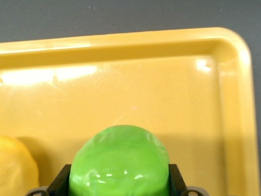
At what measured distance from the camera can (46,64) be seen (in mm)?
257

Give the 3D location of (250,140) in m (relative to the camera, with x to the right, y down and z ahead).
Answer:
(0.130, 0.047, 0.225)

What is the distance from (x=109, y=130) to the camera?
0.512ft

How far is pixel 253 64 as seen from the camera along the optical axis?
0.259 meters

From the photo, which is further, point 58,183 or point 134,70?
point 134,70

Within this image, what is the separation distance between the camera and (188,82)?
10.13 inches

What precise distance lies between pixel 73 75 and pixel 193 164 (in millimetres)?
183

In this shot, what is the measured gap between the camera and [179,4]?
263 mm

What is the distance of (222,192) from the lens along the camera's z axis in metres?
0.252

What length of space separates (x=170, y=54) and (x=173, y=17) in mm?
49

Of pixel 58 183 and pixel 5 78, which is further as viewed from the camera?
pixel 5 78

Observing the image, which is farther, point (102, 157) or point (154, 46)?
point (154, 46)

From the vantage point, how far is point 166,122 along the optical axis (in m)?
0.257

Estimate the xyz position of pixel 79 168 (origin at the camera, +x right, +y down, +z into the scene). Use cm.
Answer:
(-3.2, 4.4, 13.0)

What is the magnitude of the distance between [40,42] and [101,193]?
177 millimetres

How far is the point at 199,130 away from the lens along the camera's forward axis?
0.837 feet

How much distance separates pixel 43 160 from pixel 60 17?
181 millimetres
